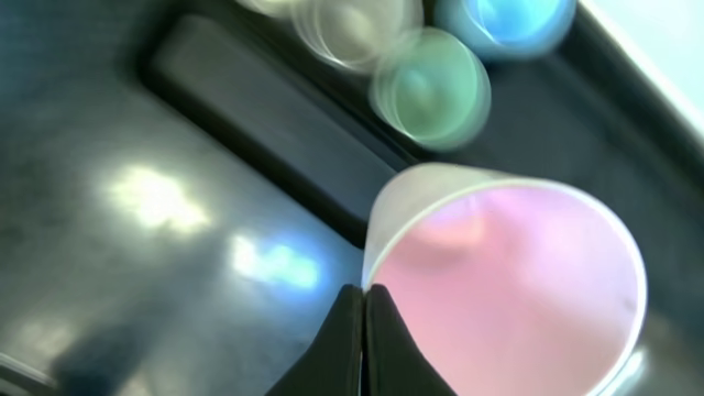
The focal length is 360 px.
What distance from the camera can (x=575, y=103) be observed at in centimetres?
35.9

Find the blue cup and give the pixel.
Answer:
[506, 17]

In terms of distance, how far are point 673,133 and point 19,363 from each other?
0.66 metres

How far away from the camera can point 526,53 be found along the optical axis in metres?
0.35

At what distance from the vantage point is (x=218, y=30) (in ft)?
1.00

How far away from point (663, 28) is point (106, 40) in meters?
0.47

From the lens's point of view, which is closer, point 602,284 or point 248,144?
point 602,284

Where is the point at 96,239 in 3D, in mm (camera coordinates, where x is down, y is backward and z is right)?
(36, -318, -223)

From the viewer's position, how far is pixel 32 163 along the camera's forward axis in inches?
11.75

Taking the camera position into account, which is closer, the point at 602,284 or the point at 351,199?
the point at 602,284

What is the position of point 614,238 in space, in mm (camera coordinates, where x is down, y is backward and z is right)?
(12, -108, 82)

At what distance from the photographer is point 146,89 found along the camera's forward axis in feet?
1.00

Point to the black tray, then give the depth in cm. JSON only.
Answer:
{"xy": [253, 131], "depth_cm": 32.5}

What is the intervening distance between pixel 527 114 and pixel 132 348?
1.476 ft

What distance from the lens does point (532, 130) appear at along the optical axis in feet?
1.19

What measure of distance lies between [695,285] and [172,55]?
64.5 centimetres

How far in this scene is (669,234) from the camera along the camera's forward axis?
0.42 m

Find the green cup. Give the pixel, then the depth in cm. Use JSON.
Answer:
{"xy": [428, 89], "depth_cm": 32.4}

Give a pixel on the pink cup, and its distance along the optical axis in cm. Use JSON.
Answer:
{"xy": [517, 287], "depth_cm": 13.8}

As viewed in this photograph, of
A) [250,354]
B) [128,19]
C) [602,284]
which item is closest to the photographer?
[602,284]

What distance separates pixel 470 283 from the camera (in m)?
0.15
